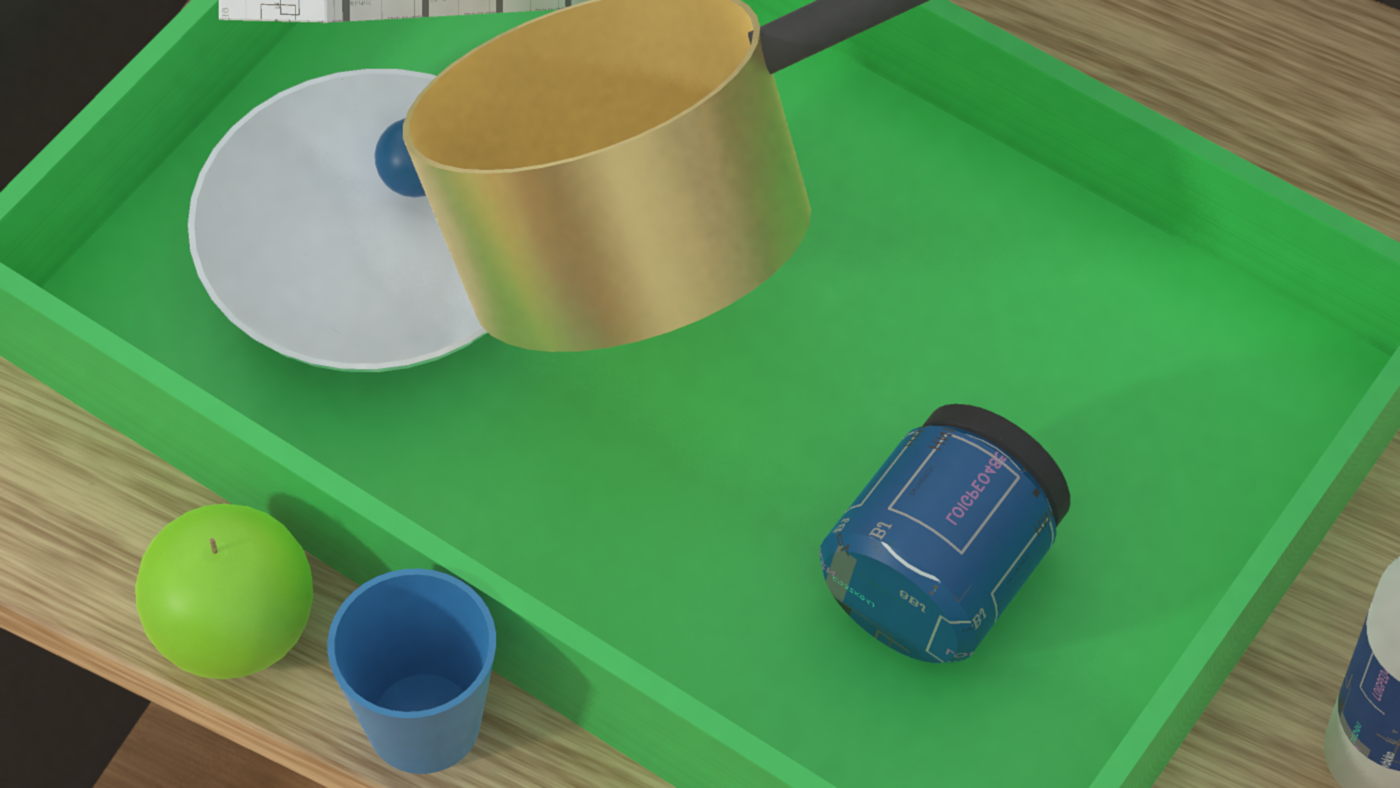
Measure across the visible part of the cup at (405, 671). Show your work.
Actual size: about 9.1 cm
Opposite edges: (388, 762), (426, 569)
Size in the image = sqrt((426 - 388)^2 + (762 - 569)^2) = 197 px
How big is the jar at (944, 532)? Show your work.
Actual size: about 11.8 cm
Opposite edges: (870, 634), (1021, 429)
Size in the image = sqrt((1021 - 870)^2 + (634 - 429)^2) = 255 px
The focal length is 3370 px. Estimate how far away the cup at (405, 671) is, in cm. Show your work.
Depth = focal length * actual size / size in the image = 3370 * 9.1 / 197 = 155.7 cm
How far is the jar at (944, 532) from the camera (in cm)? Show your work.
Depth = focal length * actual size / size in the image = 3370 * 11.8 / 255 = 155.9 cm
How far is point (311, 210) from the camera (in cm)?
168.6
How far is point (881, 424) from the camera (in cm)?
162.6
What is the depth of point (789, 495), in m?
1.605
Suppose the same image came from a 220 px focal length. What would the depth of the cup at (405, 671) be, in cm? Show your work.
Depth = focal length * actual size / size in the image = 220 * 9.1 / 197 = 10.2 cm
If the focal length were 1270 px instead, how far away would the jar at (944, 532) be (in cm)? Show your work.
Depth = focal length * actual size / size in the image = 1270 * 11.8 / 255 = 58.8 cm
